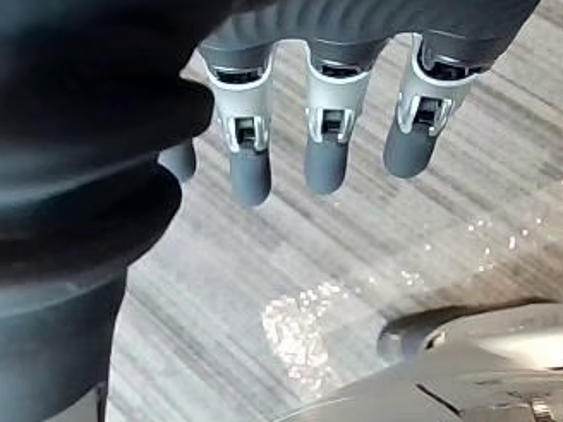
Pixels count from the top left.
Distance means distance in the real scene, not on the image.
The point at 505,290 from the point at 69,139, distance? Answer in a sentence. Between the point at 505,290 and the point at 69,139, the distance is 556 mm.
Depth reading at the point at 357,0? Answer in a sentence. The point at 357,0 is at a depth of 94 mm.
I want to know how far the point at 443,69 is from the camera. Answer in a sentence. The depth at the point at 443,69 is 149 mm.
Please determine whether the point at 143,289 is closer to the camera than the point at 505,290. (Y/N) N.
